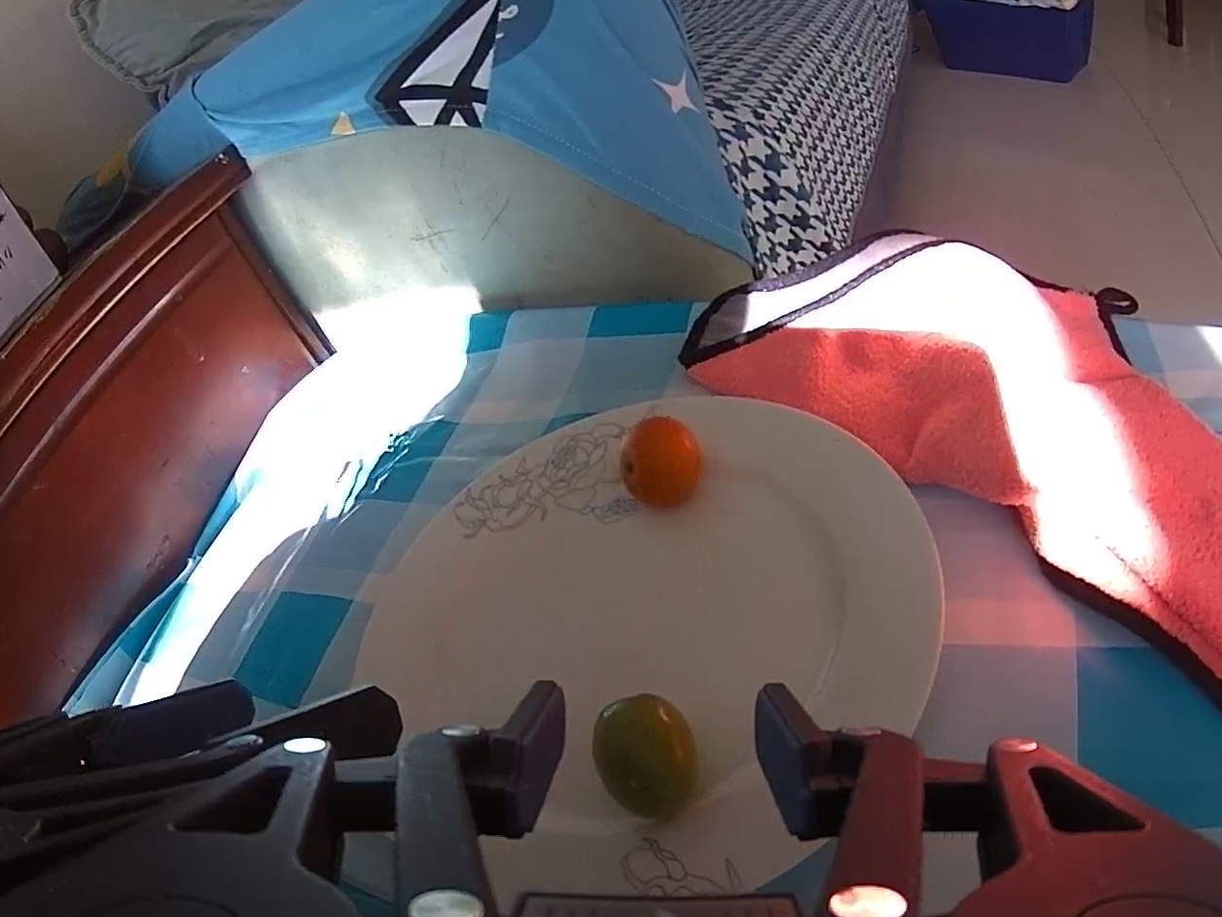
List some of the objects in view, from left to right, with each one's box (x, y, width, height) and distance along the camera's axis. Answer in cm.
white plate: [355, 398, 588, 511], 23.1 cm
green fruit: [592, 694, 105, 127], 17.9 cm
orange fruit: [621, 415, 81, 93], 25.7 cm

